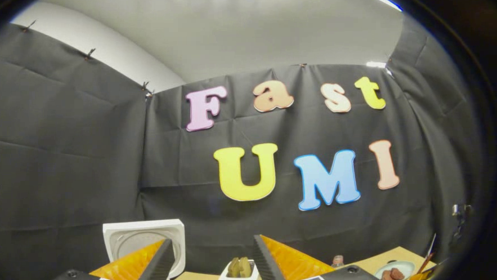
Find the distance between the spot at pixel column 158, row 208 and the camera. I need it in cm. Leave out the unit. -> 92.4
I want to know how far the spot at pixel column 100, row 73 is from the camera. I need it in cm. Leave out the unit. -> 83.1
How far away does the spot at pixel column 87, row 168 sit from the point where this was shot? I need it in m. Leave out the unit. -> 0.638
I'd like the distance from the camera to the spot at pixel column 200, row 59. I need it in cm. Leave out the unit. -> 266.7
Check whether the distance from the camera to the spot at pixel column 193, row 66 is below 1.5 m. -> No.
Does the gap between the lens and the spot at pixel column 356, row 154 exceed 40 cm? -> Yes.
